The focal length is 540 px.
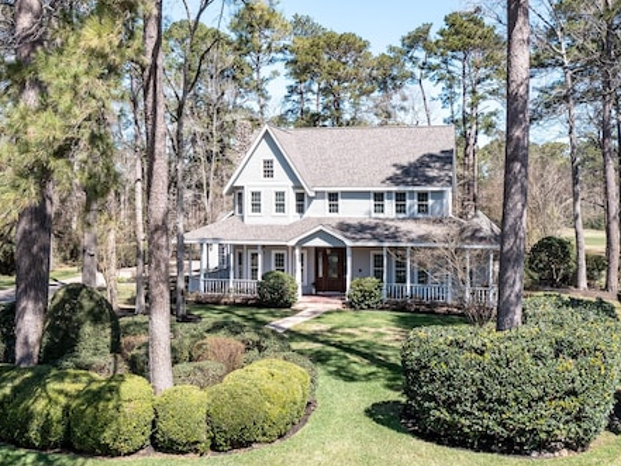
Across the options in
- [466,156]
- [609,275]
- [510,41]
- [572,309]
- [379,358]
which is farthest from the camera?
[466,156]

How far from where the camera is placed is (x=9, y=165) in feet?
23.3

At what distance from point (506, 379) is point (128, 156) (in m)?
23.3

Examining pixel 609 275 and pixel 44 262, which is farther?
pixel 609 275

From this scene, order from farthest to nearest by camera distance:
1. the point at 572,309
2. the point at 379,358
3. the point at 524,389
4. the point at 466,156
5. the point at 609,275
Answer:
the point at 466,156 → the point at 609,275 → the point at 379,358 → the point at 572,309 → the point at 524,389

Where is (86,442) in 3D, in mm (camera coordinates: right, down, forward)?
(-3250, 3041, 7819)

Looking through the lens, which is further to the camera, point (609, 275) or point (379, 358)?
point (609, 275)

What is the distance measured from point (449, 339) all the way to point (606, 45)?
16558 mm

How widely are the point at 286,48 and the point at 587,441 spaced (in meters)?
34.5

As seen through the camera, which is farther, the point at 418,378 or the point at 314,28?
the point at 314,28

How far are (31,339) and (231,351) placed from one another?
3.91 meters

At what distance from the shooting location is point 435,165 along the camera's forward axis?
87.1ft

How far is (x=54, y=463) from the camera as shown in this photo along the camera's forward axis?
7657mm

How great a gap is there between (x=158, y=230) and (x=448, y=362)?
16.5ft

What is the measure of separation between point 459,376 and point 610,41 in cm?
1729

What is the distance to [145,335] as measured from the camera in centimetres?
1299

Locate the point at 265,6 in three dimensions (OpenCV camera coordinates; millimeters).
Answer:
(-825, -4137, 9773)

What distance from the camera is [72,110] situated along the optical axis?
742cm

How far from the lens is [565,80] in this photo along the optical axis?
92.9 ft

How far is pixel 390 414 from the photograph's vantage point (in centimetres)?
992

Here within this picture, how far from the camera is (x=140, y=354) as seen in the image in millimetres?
10870

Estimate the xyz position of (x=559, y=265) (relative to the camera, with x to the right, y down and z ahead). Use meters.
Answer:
(12.86, 1.66, 28.65)

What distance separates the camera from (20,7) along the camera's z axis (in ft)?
33.1
